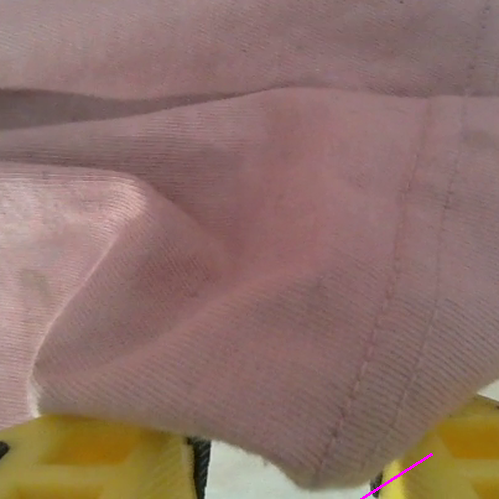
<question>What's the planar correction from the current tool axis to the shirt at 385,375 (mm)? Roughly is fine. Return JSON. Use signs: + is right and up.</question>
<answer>{"right_mm": 12, "up_mm": 25}</answer>
